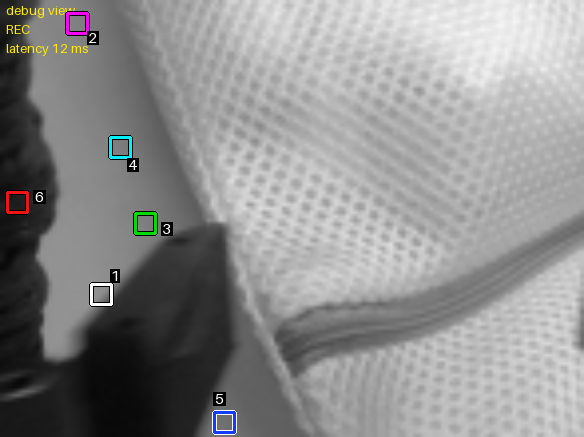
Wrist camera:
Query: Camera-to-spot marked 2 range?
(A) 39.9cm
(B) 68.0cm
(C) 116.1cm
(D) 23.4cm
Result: (D) 23.4cm
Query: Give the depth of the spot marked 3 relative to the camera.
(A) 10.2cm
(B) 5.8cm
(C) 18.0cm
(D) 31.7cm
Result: (C) 18.0cm
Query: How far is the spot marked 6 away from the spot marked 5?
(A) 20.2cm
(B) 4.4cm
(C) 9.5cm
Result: (C) 9.5cm
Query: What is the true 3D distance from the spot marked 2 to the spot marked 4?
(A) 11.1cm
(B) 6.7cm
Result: (B) 6.7cm
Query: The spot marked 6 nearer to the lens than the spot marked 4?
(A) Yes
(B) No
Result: (A) Yes
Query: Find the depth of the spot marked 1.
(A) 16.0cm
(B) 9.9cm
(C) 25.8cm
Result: (A) 16.0cm
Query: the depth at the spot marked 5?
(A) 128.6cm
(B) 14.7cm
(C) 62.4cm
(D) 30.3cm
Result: (B) 14.7cm
